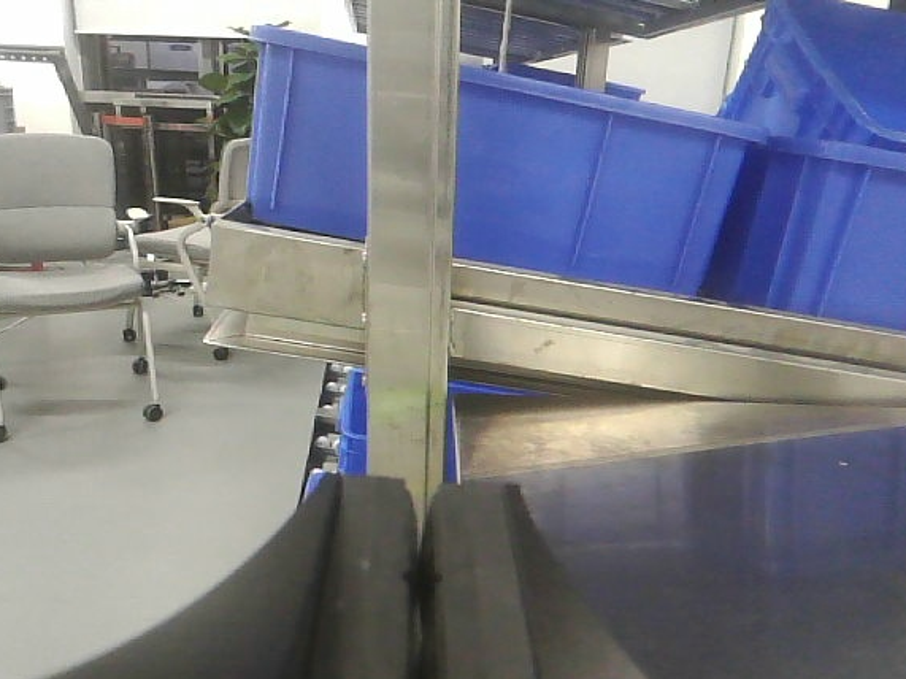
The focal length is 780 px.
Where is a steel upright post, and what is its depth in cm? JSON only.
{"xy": [411, 238], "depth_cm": 58.7}
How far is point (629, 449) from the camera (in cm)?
54.9
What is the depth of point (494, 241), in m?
0.762
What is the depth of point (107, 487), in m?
2.070
